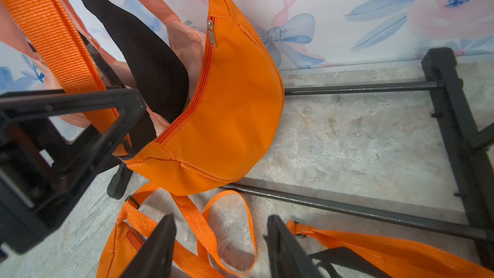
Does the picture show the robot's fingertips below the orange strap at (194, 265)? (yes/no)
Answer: no
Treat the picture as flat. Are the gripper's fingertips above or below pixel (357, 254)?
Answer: above
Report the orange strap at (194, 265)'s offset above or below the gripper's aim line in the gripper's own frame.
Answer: down 22.4 cm
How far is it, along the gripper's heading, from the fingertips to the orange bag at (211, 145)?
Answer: around 18.1 cm
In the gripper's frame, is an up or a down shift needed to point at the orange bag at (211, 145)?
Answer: down
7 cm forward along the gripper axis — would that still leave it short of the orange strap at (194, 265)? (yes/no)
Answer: yes
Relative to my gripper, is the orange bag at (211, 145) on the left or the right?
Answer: left
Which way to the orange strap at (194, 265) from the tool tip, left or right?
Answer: left
